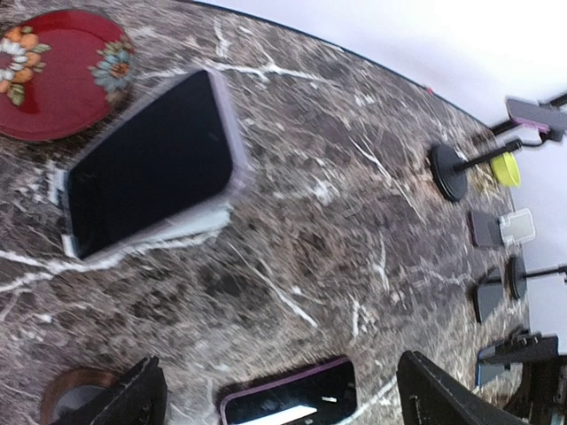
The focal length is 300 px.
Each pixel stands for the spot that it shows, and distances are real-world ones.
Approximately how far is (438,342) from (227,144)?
412 millimetres

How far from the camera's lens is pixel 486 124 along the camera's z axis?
0.749m

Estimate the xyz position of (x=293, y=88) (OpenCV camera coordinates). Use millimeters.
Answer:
(21, -153, 349)

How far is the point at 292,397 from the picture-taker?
245 mm

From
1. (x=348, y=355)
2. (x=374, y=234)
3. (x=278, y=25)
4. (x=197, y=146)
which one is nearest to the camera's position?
(x=197, y=146)

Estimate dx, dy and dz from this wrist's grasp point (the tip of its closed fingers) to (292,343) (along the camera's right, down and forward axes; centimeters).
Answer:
(1.3, 6.7, 17.5)

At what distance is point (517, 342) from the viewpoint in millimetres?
226

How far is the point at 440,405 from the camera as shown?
0.062 metres

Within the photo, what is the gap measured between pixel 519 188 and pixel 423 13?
25.60 inches

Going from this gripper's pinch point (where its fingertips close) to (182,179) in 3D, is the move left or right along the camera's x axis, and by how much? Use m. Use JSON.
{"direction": "left", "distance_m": 0.047}

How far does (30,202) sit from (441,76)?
70.2 cm

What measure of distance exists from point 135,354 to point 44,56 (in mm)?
283

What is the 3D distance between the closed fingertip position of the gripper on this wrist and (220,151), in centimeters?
9.4

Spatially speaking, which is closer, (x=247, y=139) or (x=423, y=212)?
(x=247, y=139)

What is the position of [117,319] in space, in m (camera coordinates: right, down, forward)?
(-0.122, 0.081, 0.202)

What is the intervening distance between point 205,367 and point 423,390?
0.649 feet

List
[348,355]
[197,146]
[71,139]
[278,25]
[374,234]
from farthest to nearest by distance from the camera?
[278,25] → [374,234] → [348,355] → [71,139] → [197,146]

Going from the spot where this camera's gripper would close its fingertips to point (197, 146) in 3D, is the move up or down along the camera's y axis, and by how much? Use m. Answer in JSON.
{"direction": "up", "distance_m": 0.085}

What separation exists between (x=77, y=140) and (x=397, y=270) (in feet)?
1.235

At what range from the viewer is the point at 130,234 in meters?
0.156

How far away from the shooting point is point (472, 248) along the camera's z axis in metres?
0.475

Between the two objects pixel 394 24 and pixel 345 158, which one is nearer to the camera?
pixel 345 158

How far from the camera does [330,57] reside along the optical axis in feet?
1.323

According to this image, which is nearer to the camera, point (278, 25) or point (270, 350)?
point (270, 350)

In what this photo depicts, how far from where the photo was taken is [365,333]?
311 mm

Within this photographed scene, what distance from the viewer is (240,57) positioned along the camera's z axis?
12.68 inches

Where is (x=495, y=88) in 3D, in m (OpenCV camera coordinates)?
(0.536, -0.304, 0.565)
